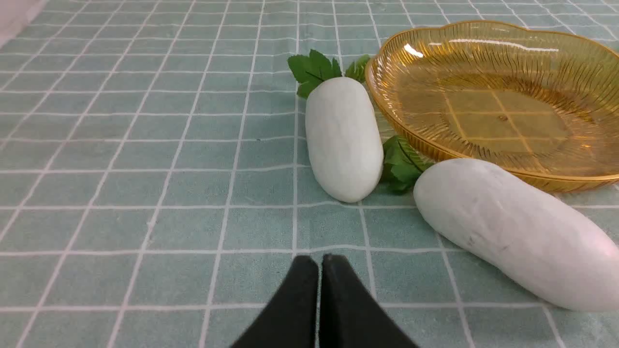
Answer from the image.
**Can you tell how far the point at <189, 16> is from the camera (inches)? No need to be exact.**
~21 in

**Check the photo: how much farther is the point at <167, 61> than the point at <315, 278> (inches)? No need to be exact.**
~14 in

**What is the distance between the camera and the point at <145, 253> (inches)? No need to be exact.**
~10 in

**Depth to the point at <26, 243>, please. (Unit: inches) No need to be exact.**
~11 in

**Is the point at <463, 286> more distant from the camera than 6 in? (yes/no)**
Yes

